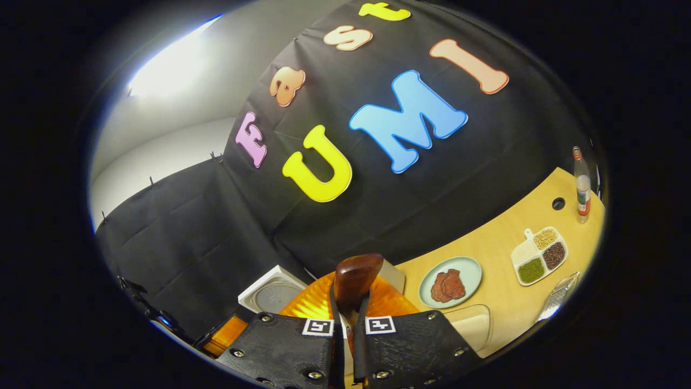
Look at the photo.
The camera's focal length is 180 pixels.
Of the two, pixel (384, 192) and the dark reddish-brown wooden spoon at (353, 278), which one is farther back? pixel (384, 192)
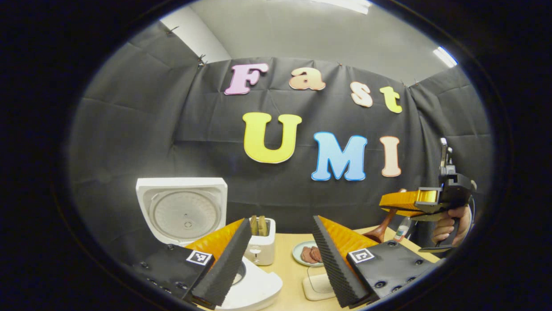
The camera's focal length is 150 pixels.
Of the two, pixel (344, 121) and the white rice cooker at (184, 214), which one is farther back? pixel (344, 121)
